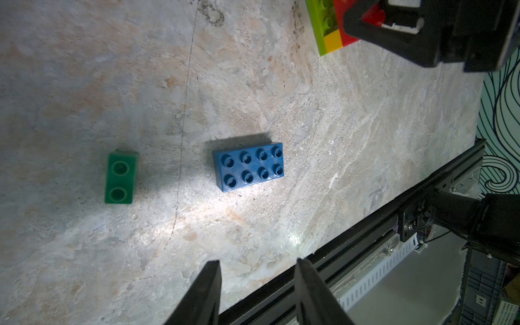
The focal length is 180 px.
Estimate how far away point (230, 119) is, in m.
0.165
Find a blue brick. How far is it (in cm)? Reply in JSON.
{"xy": [249, 167], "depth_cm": 16.0}
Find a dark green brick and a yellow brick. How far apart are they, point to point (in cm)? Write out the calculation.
Dark green brick: pixel (120, 178), depth ≈ 11.9 cm
Yellow brick: pixel (333, 42), depth ≈ 17.9 cm
Offset across the image ≈ 20.4 cm
Depth offset = 17.9 - 11.9 = 6.0 cm
Straight-line distance = sqrt(offset across the image^2 + depth offset^2) = sqrt(20.4^2 + 6.0^2) = 21.3 cm
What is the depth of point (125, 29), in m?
0.122
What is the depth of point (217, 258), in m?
0.182
